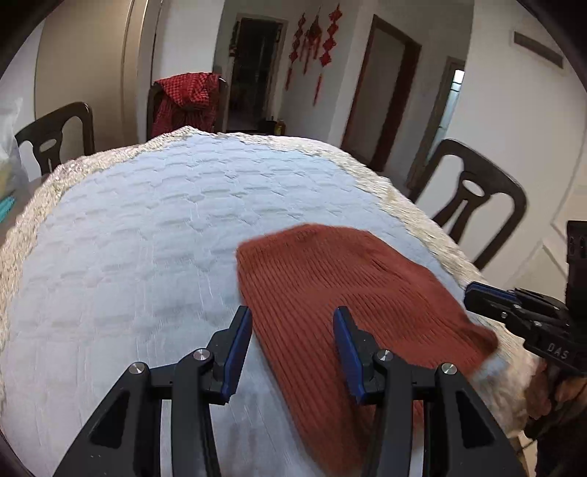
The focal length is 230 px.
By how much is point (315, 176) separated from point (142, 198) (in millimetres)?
292

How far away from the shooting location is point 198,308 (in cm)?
17.2

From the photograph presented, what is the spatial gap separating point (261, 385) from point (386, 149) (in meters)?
3.210

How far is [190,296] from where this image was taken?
179 millimetres

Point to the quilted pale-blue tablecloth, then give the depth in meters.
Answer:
(147, 228), 0.228 meters

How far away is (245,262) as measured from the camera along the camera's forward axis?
19.4 cm

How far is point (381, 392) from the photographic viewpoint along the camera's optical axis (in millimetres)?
63

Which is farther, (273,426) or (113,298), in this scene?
(113,298)

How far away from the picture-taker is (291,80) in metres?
2.540

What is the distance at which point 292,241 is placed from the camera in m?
0.211

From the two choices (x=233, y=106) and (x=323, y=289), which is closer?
(x=323, y=289)

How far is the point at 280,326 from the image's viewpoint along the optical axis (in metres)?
0.146

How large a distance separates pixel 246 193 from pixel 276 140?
298 millimetres

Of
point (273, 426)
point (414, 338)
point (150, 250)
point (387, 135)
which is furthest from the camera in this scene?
point (387, 135)

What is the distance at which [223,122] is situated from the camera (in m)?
0.902

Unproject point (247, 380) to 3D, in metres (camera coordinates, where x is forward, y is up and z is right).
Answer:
(0.138, -0.090, -0.029)

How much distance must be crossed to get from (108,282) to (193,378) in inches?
6.93

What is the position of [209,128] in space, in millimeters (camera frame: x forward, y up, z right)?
(863, 554, -361)
